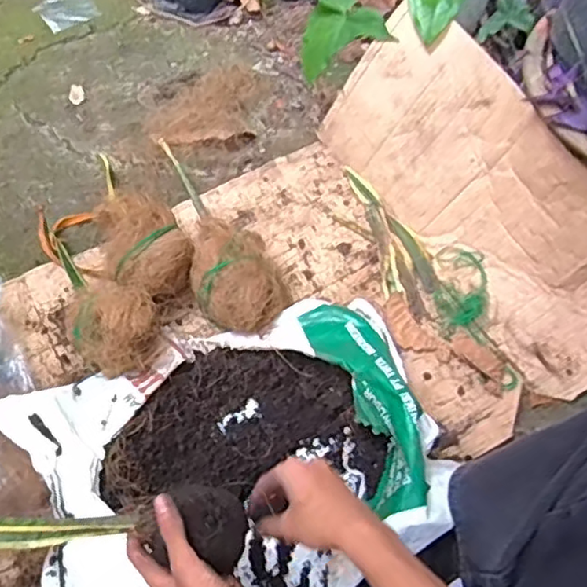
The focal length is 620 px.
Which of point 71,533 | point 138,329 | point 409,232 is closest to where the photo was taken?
point 71,533

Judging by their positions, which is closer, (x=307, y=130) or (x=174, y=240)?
(x=174, y=240)

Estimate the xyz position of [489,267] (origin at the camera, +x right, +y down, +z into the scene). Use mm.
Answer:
(255, -32, 860)

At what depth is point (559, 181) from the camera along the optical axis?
77.8 centimetres

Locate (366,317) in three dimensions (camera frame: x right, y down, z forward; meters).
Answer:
(0.089, 0.031, 0.799)

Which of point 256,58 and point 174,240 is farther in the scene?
point 256,58

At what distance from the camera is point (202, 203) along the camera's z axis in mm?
904

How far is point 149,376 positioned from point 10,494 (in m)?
0.203

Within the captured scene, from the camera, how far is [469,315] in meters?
0.845

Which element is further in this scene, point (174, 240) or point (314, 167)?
point (314, 167)

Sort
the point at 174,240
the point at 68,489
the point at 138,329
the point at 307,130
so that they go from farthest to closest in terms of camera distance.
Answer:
1. the point at 307,130
2. the point at 174,240
3. the point at 138,329
4. the point at 68,489

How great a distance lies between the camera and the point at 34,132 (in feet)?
3.311

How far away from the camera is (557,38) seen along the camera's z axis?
0.800 meters

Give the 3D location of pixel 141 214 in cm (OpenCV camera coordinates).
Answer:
(-19.5, -10.0, 78.1)

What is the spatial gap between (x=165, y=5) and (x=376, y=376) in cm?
86.6

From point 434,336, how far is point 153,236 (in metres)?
0.384

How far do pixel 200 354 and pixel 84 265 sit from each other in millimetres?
234

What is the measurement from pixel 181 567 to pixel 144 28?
99.2 cm

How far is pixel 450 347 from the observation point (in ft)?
2.699

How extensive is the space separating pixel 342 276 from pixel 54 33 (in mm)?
741

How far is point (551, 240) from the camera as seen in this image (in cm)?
81.6

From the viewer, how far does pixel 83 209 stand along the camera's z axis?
0.938 meters

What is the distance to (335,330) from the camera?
763 millimetres
